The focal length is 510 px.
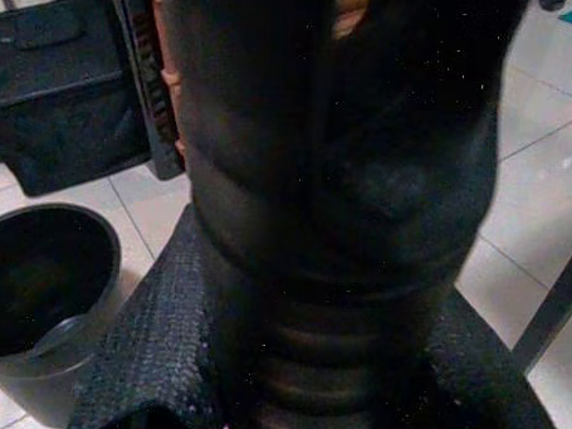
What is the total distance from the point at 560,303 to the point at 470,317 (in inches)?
21.41

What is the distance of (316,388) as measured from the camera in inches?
2.41

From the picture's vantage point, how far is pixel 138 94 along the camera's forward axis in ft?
3.21

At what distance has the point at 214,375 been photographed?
0.06 m

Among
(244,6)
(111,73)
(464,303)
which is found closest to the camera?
(244,6)

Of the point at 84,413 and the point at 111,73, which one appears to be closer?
the point at 84,413

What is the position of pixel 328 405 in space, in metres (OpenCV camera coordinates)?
(0.005, 0.023, 0.064)

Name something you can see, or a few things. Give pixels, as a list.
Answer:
- handle [319, 132]

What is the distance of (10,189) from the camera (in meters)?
1.14

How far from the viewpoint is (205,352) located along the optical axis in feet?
0.20

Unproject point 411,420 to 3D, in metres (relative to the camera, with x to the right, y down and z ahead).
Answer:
(0.016, 0.026, 0.067)

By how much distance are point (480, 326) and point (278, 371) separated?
0.093ft

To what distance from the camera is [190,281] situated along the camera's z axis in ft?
0.22

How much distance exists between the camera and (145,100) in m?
0.99

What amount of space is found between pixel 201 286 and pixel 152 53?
951 mm

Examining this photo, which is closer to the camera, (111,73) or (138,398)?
(138,398)

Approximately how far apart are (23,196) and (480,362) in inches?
48.45

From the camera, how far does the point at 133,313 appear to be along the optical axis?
0.06 metres
